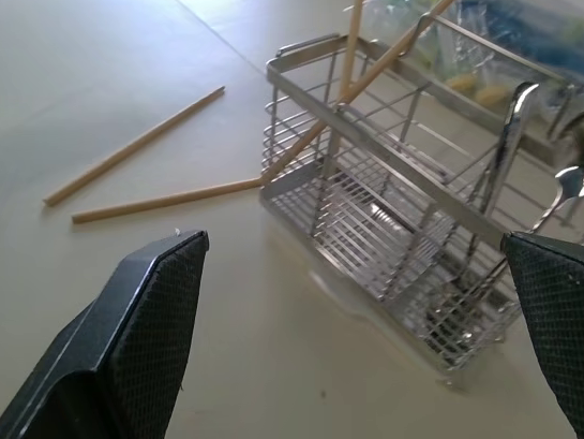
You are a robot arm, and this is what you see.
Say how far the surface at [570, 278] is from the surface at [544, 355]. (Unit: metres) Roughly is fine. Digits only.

0.02

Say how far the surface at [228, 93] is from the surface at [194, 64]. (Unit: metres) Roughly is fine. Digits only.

0.08

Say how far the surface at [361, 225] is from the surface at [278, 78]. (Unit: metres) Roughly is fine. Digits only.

0.15

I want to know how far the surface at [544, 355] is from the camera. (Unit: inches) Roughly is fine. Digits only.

3

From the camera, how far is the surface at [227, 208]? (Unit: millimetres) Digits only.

373

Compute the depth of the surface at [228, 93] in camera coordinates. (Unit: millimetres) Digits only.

492

